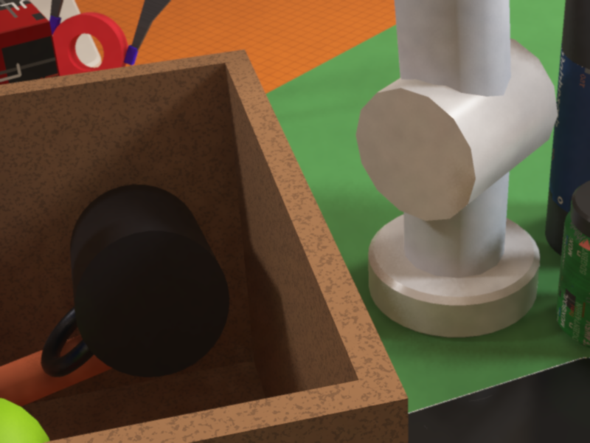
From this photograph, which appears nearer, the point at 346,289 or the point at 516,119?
the point at 346,289

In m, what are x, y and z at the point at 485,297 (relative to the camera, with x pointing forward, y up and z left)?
(0.724, -0.050, -0.126)

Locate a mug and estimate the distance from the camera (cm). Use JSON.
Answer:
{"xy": [139, 287], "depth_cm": 53.8}

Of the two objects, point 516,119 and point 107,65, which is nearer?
point 516,119

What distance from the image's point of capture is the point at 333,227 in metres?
0.862

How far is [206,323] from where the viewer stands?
550mm

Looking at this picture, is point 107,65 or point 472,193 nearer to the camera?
point 472,193

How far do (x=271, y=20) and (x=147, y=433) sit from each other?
3.044 metres

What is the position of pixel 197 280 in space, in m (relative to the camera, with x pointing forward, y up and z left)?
(0.543, -0.029, 0.048)

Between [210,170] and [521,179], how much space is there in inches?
13.88

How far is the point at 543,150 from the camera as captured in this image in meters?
0.944

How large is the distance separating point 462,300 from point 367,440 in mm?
350

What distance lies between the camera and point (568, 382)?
68.9 centimetres

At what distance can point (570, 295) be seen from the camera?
71.4cm

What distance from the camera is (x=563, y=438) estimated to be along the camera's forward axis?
0.649 metres

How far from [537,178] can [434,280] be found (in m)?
0.211

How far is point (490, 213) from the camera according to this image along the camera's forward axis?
0.720 m

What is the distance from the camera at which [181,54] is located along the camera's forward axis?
3168 millimetres
